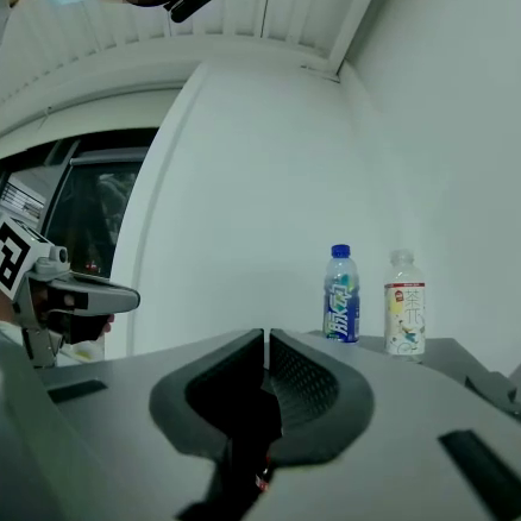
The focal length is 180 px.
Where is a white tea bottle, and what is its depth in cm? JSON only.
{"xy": [405, 306], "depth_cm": 22.3}
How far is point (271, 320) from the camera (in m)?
0.556
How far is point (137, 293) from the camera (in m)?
0.195
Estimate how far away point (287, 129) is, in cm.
78.6
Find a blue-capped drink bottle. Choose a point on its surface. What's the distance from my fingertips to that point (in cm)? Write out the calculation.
Where the fingertips would meet: at (257, 329), depth ≈ 10.7 cm
Blue-capped drink bottle: at (339, 294), depth ≈ 31.2 cm
Ahead = object depth - fingertip depth = 31.2 - 10.7 = 20.5 cm
Right of the fingertips ≈ 13.9 cm
Down from the fingertips ≈ 3.9 cm
Distance = √(ahead² + right² + down²) = √(20.5² + 13.9² + 3.9²) = 25.1 cm
